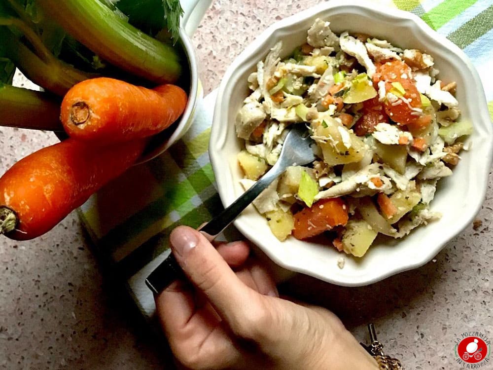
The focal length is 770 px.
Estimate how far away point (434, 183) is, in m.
0.533
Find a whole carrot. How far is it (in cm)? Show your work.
Pixel: (120, 110)
Opposite edges: (60, 113), (185, 106)
Span in the image = sqrt((185 - 60)^2 + (113 - 106)^2) = 125 px
True span: about 7.1 cm
Depth = focal length * true span / span in the image = 770 * 7.1 / 125 = 43.7 cm
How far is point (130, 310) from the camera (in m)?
0.593
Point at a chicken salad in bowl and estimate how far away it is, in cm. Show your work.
Pixel: (352, 136)
Opposite edges: (247, 97), (450, 174)
Span in the image = sqrt((450 - 247)^2 + (174 - 97)^2) = 217 px
True span: about 14.7 cm
Depth = focal length * true span / span in the image = 770 * 14.7 / 217 = 52.2 cm
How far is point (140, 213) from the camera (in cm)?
58.4
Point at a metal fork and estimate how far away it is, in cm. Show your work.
Pixel: (219, 223)
Opposite edges: (150, 288), (309, 135)
Span in the image = sqrt((309 - 150)^2 + (288 - 135)^2) = 221 px
True span: about 15.0 cm
Depth = focal length * true span / span in the image = 770 * 15.0 / 221 = 52.3 cm
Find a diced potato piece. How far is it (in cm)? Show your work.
Pixel: (339, 143)
Opposite edges: (318, 125), (358, 161)
Span in the image = sqrt((358 - 318)^2 + (161 - 125)^2) = 54 px
True span: about 3.5 cm
Depth = focal length * true span / span in the image = 770 * 3.5 / 54 = 49.9 cm
